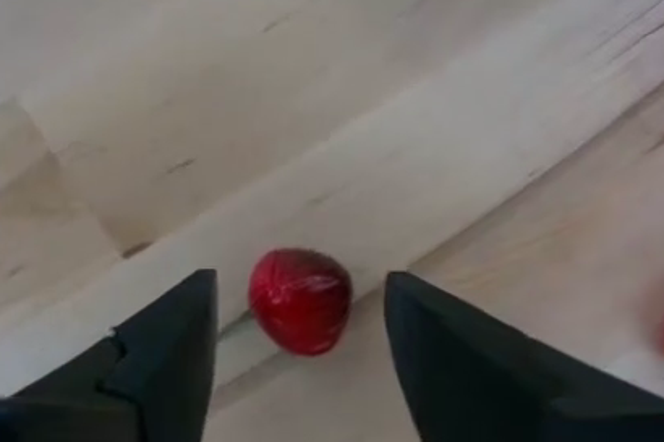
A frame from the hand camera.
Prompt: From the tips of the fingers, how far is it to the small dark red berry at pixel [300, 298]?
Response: 0.004 metres

